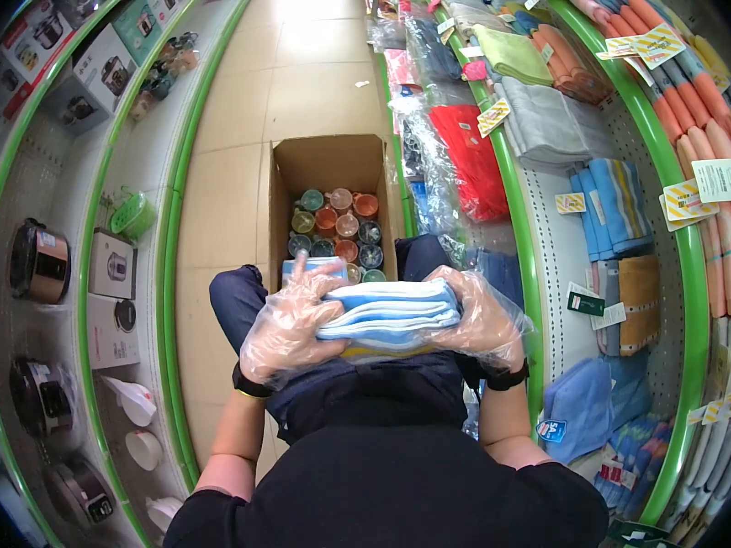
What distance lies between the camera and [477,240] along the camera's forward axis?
73.1cm

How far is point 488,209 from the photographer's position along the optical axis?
68.8cm

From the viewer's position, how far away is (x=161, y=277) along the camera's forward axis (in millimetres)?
919

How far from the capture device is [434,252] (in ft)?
2.147

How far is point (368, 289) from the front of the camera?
30.6 cm

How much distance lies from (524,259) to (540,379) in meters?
0.222

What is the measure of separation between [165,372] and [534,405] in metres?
1.187

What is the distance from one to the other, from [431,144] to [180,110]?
1214mm

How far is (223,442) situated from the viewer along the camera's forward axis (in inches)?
11.81

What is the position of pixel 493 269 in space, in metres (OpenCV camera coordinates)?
(0.320, -0.011, 0.658)

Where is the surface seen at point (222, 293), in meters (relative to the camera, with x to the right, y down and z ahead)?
(-0.324, 0.045, 0.582)

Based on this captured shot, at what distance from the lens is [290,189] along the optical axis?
100.2 centimetres

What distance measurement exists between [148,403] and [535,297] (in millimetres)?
1126

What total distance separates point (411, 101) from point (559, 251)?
2.083 ft

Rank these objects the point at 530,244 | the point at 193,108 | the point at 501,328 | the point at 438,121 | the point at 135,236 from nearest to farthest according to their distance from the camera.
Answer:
the point at 501,328, the point at 530,244, the point at 438,121, the point at 135,236, the point at 193,108

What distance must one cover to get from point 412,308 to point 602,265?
17.53 inches

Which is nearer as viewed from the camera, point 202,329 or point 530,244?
point 530,244

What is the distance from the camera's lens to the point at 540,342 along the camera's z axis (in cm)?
42.2

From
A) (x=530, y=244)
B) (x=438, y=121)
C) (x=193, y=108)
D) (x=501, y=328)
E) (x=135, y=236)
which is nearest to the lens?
(x=501, y=328)

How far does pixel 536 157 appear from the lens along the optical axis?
420 mm

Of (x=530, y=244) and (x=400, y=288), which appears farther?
(x=530, y=244)

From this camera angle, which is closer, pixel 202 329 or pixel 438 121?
pixel 438 121

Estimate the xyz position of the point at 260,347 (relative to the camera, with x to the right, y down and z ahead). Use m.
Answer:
(-0.119, 0.084, 0.298)
